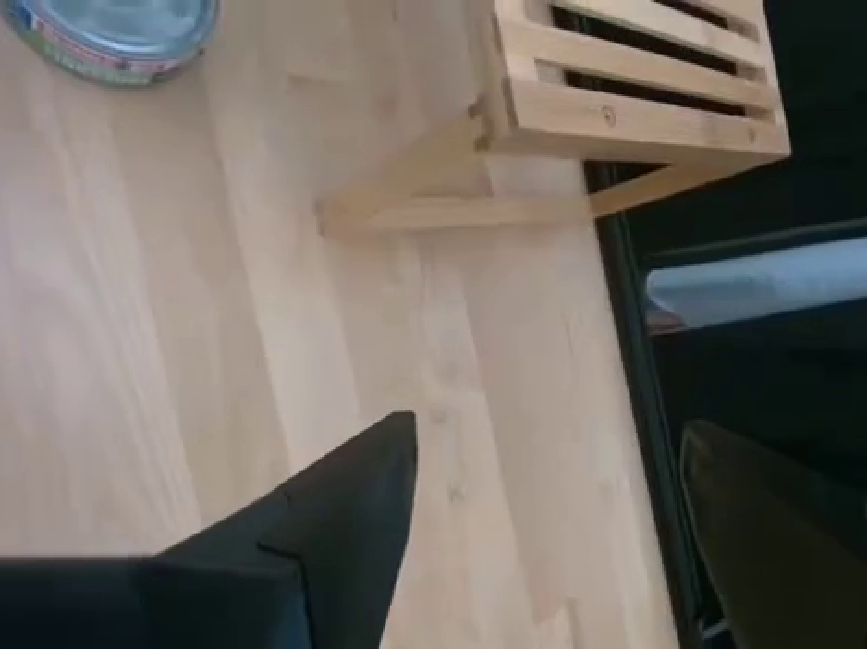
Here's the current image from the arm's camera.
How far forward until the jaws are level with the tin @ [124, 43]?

Approximately 190 mm

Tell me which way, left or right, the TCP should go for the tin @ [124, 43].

Left

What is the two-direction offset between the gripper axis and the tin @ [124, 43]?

176 mm to the left, then 84 mm up

